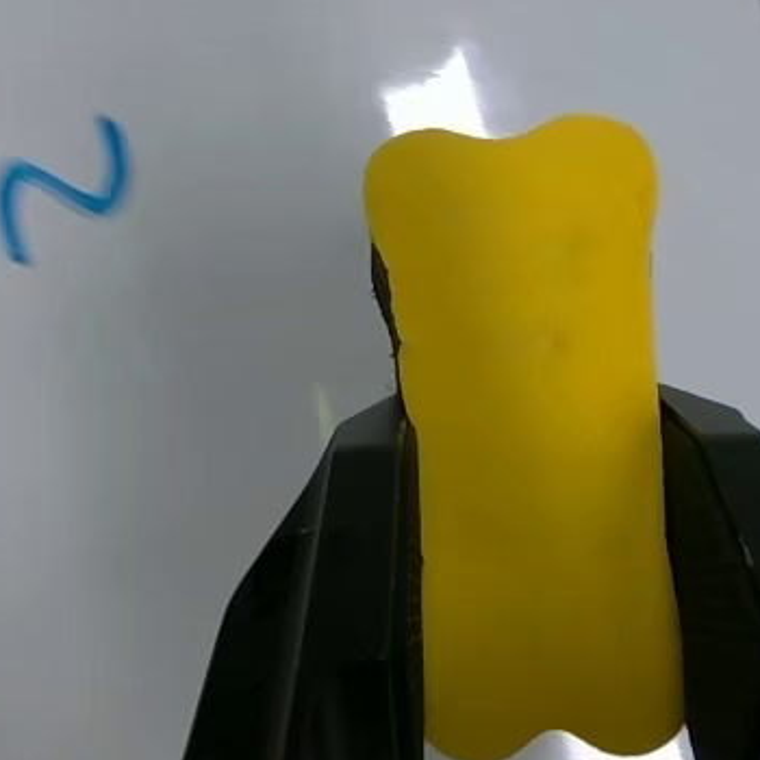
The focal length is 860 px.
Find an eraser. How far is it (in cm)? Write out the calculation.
Pixel: (530, 457)
Edges: (508, 137), (543, 733)
Size in the image = sqrt((543 - 508)^2 + (733 - 137)^2) = 597 px
Physical size ≈ 6.1 cm
Depth = focal length * physical size / size in the image = 860 * 6.1 / 597 = 8.8 cm
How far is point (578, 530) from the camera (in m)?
0.08
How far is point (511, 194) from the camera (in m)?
0.09
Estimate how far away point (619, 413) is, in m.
0.09
